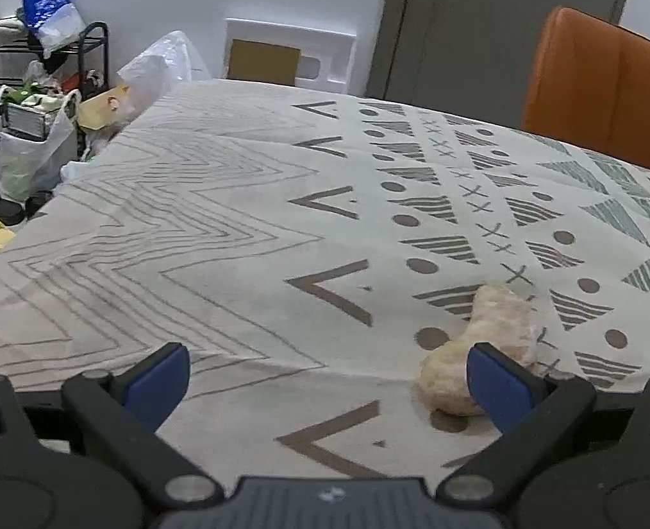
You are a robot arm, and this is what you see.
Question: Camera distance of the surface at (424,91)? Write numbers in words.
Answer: Sixty-three inches.

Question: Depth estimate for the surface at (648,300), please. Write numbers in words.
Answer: Eleven inches.

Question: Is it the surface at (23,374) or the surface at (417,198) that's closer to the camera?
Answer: The surface at (23,374).

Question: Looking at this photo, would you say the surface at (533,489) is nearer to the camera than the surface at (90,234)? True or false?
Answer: True.

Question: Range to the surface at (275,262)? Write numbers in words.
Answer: Ten inches.

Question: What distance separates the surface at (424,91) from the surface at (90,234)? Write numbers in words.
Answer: Sixty-two inches.

